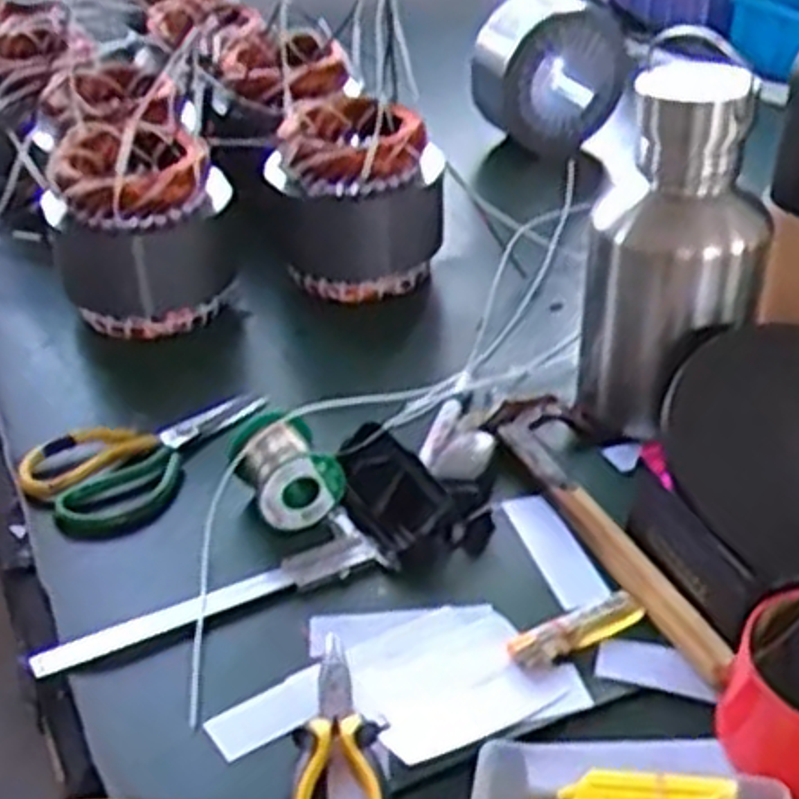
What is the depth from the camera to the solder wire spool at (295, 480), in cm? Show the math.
Edge pixels: (258, 415), (319, 524)
True span across the line of sight: about 8.3 cm
Span in the image = sqrt((319 - 258)^2 + (524 - 415)^2) = 125 px
Focal length: about 1140 px
Distance from the camera = focal length * true span / span in the image = 1140 * 8.3 / 125 = 75.7 cm
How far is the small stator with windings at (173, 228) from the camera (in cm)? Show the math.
Edge pixels: (135, 121), (135, 340)
True span across the line of sight: about 19.0 cm
Span in the image = 340 - 121 = 219 px
Distance from the camera = focal length * true span / span in the image = 1140 * 19.0 / 219 = 98.9 cm
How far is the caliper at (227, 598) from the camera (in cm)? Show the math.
Edge pixels: (33, 676), (372, 546)
True span across the line of sight: about 22.8 cm
Span in the image = sqrt((372 - 33)^2 + (676 - 546)^2) = 363 px
Distance from the camera = focal length * true span / span in the image = 1140 * 22.8 / 363 = 71.6 cm
